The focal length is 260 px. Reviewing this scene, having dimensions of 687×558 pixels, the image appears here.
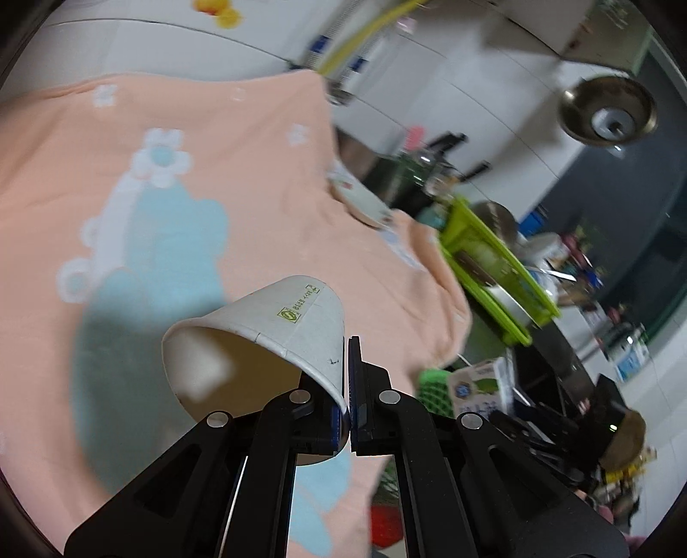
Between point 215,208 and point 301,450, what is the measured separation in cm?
34.5

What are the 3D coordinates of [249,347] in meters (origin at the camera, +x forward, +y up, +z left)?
(0.138, -0.039, 0.054)

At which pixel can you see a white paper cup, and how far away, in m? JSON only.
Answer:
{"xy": [266, 339], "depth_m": 0.079}

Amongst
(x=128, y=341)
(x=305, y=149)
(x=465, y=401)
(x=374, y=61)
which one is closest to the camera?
(x=128, y=341)

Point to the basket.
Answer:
(434, 386)

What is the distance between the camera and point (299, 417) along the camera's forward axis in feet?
0.245

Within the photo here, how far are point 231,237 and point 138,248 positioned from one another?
0.405ft

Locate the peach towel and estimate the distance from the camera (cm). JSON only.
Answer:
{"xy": [258, 193], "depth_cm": 40.5}

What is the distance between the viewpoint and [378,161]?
68.7cm

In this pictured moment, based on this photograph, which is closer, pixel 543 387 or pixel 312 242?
pixel 312 242

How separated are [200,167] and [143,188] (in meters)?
0.105

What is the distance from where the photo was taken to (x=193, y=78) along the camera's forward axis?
0.881 feet

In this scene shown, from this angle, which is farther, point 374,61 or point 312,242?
point 374,61

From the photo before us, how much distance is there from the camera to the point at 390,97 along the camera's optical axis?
0.590 m

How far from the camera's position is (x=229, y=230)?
32.1cm

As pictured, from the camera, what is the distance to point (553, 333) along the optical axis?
0.785 meters

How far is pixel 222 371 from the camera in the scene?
0.123m

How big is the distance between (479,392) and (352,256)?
28.6 centimetres

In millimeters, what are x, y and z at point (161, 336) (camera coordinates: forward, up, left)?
(183, -51, 157)

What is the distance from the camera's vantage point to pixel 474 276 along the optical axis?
58.1 cm
